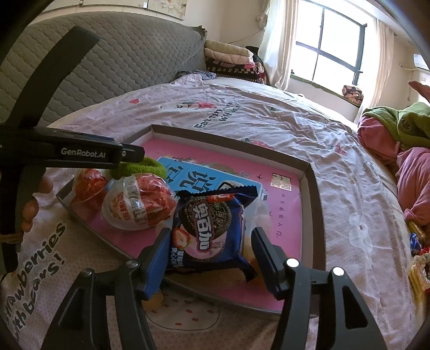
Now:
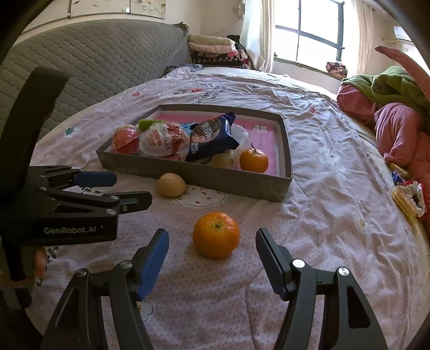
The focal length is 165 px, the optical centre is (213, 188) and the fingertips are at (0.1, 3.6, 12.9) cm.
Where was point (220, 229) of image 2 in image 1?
out of view
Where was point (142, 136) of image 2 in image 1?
[108, 191]
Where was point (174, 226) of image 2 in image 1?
out of view
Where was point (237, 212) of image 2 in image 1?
[231, 347]
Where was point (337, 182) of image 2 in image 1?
[364, 279]
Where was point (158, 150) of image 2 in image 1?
[126, 224]
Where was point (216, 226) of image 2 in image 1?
out of view
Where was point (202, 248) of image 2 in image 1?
out of view
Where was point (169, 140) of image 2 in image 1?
[141, 215]
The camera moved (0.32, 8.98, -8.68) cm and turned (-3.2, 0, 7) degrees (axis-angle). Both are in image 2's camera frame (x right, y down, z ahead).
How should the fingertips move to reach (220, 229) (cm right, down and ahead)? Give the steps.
In image 1: out of view, so can't triangulate
Depth ≈ 12.8 cm
Right of the camera = (x - centre x) × depth / focal length = (220 - 213) × 12.8 / 165 = 0.5 cm
Down from the camera = (y - centre y) × depth / focal length = (229 - 188) × 12.8 / 165 = 3.2 cm
From the fingertips = (right, down, depth) - fingertips = (0.5, 3.2, 12.8) - (0.1, 3.6, 12.9) = (0.4, -0.4, -0.1) cm
If I closed now, would that point be between the fingertips? yes
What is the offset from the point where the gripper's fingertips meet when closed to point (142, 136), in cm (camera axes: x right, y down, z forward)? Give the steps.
In image 1: (108, 191)
Lens distortion: too large to triangulate
Depth ≈ 21.7 cm
Right of the camera ≈ -10.4 cm
Down from the camera ≈ -7.5 cm
From the fingertips = (right, down, depth) - fingertips = (-10.4, -7.5, 21.7) - (0.1, 3.6, 12.9) = (-10.5, -11.1, 8.8) cm
If I closed now, would that point be between the fingertips? no
